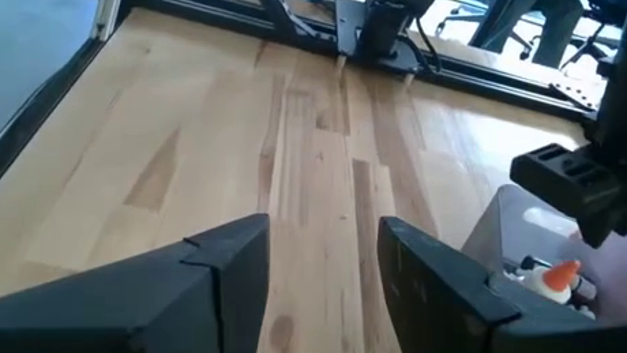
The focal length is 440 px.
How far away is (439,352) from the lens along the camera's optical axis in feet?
0.251

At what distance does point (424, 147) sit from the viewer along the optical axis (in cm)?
56.5

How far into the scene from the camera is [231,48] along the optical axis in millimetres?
603

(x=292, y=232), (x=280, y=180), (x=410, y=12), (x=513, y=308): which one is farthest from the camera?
(x=410, y=12)

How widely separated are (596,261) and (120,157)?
45.9 cm

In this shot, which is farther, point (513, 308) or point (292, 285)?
point (292, 285)

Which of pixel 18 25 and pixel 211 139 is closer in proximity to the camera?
pixel 211 139

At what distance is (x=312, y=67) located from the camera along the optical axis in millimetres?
625

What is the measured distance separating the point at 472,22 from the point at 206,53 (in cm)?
287.4

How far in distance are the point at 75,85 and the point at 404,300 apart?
0.474 meters

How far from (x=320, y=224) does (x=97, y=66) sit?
316mm

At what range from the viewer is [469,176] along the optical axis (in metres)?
0.547

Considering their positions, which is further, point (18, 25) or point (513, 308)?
point (18, 25)

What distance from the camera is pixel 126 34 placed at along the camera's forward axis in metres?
0.551

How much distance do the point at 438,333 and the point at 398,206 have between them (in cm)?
40.1

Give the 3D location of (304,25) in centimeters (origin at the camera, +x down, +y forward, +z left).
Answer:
(-22.4, 64.8, 1.4)

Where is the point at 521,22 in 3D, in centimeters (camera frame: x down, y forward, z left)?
(-104.9, 304.8, -140.8)

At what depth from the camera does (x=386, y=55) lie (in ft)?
2.163

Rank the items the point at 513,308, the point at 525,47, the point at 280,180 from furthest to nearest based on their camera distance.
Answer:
the point at 525,47 > the point at 280,180 > the point at 513,308

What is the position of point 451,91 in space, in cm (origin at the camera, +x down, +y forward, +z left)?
(-13.1, 69.3, -21.2)

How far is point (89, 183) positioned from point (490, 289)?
377 millimetres

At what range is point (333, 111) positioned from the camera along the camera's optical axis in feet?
1.849

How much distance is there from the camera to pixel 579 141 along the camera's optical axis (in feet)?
2.289
